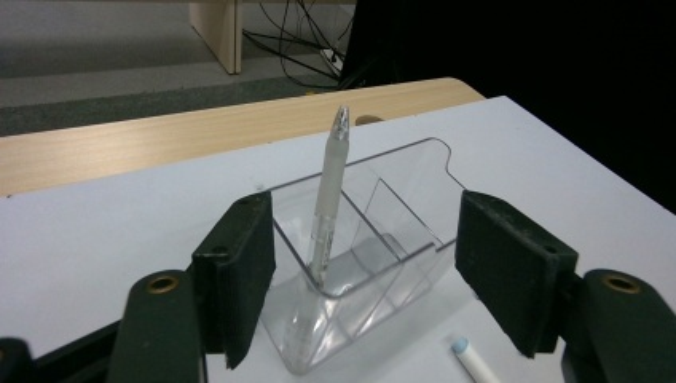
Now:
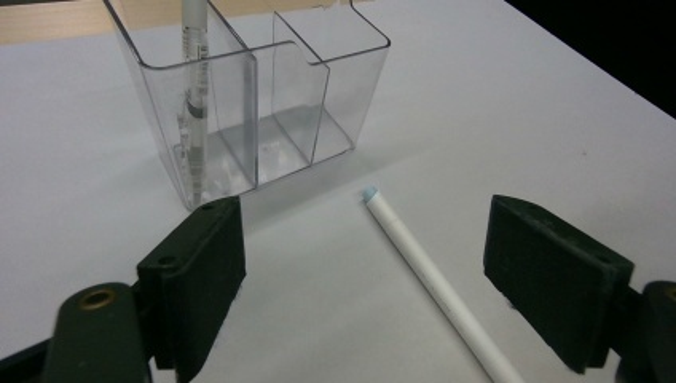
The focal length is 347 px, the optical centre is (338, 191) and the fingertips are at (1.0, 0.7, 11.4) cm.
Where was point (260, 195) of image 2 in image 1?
[356, 349]
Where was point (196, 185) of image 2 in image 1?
[303, 353]
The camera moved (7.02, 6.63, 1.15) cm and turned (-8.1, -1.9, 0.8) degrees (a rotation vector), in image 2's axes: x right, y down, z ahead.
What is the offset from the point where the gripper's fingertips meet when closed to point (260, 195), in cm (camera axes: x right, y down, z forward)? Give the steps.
Same point in image 1: (356, 349)
Lens distortion: small
Corrected for the turn = (356, 349) rotated by (8.1, 1.9, -0.8) degrees = (368, 293)
Parallax in x = 368 - 260 = 108 px
Pixels from centre = 368 - 338 = 30 px
Depth = (focal length × move right - pixels from centre × move ahead) / parallax = (347 × 7.02 - 30 × 1.15) / 108 = (2435.94 - 34.5) / 108 = 2401.44 / 108 = 22.2 cm
Right of the camera = (x - centre x) × depth / focal length = (260 - 338) × 22.2 / 347 = -5.0 cm
Down from the camera = (y - centre y) × depth / focal length = (195 - 191) × 22.2 / 347 = 0.3 cm
Offset = (right, down, depth) - fingertips = (-5.0, 0.3, 22.2) - (1.0, 0.7, 11.4) = (-6.0, -0.4, 10.8) cm
Between the fingers? no
